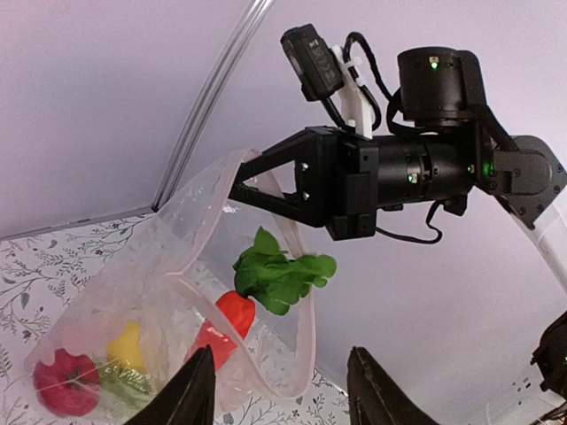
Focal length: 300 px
Say the depth of point (519, 85). Roughly is fine.
376 mm
Quick one: depth of point (65, 286)? Roughly is fine.
391 mm
how far apart point (52, 38) and point (42, 336)
Roughly is fine.
410 mm
Is point (42, 336) more than 740 mm from where the picture was taken? Write 1 for yes and 0 for no.
0
Camera distance of point (455, 97)? Roughly is fine.
196 mm
camera to point (174, 20) distance pls
Roughly is fine.
434 mm
So how far is point (519, 85) from point (455, 97)? Roughly is fine.
351 mm
Let me know the depth of point (52, 38). Roughly is fine.
286 mm
